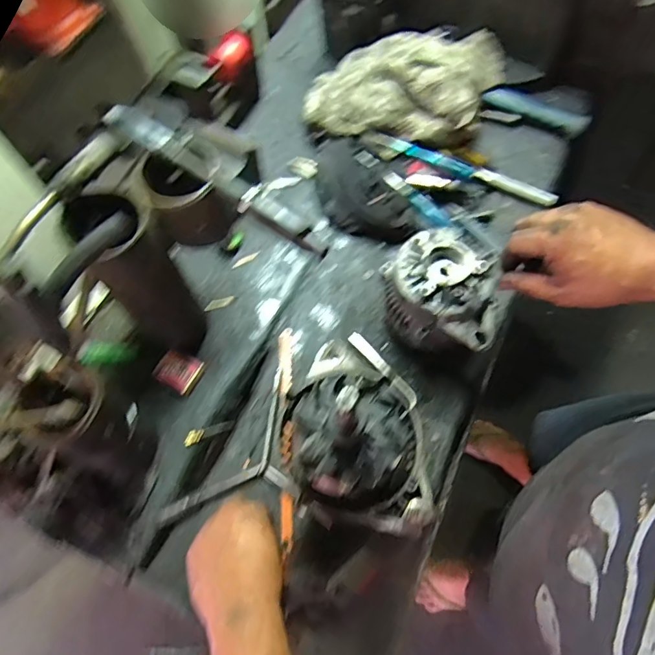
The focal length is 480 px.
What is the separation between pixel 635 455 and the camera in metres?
0.311

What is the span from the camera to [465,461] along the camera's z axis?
1.407m

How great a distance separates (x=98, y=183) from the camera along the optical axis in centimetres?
85.1

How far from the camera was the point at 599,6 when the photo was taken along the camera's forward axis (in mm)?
752

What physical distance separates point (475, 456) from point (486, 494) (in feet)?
0.350

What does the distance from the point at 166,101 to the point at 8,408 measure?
832mm

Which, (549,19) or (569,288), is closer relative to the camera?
(569,288)

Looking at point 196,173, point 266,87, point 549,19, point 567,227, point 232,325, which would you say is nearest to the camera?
point 567,227

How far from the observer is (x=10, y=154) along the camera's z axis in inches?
25.78

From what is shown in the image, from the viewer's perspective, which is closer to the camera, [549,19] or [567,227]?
[567,227]

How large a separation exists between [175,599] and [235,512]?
0.476ft

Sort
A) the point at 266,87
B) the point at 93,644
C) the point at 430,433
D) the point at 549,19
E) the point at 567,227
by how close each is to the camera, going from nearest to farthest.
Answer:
the point at 567,227
the point at 430,433
the point at 549,19
the point at 266,87
the point at 93,644

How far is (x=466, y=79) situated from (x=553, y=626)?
2.270 feet

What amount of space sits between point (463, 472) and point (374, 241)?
919mm

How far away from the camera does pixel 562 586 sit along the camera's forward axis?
324 mm

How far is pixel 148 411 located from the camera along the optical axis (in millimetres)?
624

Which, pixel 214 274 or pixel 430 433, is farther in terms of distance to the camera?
pixel 214 274

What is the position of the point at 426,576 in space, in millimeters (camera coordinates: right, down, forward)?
(257, 644, 1245)

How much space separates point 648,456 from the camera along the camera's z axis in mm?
301

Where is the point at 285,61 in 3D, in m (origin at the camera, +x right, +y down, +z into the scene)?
(-0.080, -0.507, 0.918)

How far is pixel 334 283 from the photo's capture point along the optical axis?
70.2cm

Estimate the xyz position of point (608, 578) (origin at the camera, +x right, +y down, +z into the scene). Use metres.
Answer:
(0.167, 0.149, 0.286)

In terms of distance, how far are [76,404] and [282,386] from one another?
0.796 ft
